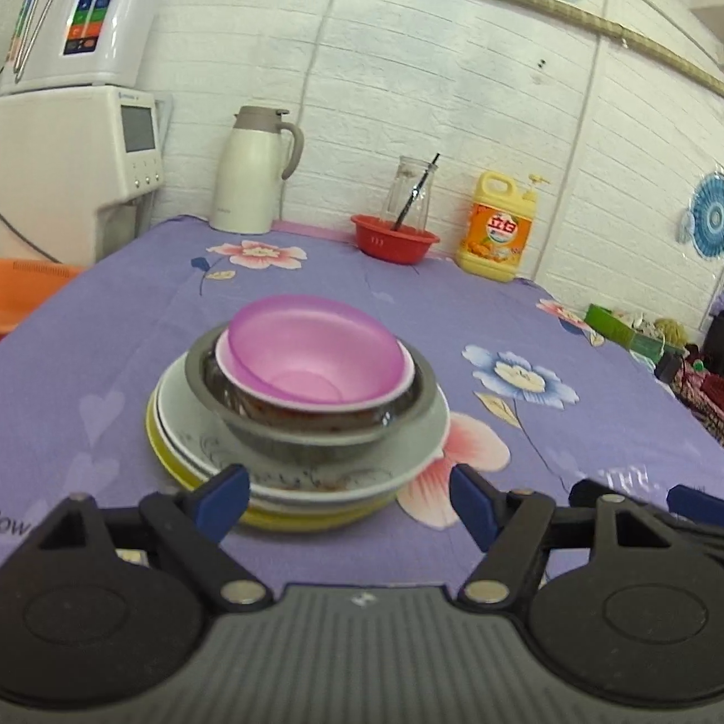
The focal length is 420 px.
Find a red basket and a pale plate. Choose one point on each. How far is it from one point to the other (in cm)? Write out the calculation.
Red basket: pixel (405, 245), depth ~ 75.1 cm
Pale plate: pixel (392, 461), depth ~ 21.0 cm
Difference in the image plane ~ 28.5 cm
Depth difference = 75.1 - 21.0 = 54.1 cm
Total distance = sqrt(difference in the image plane**2 + depth difference**2) = sqrt(28.5**2 + 54.1**2) = 61.1 cm
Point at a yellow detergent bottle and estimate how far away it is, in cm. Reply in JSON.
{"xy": [494, 242], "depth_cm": 84.4}
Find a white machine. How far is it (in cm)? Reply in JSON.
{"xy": [55, 164], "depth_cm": 51.2}
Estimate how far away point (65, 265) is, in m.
0.599
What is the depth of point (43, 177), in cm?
51.7
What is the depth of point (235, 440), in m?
0.213
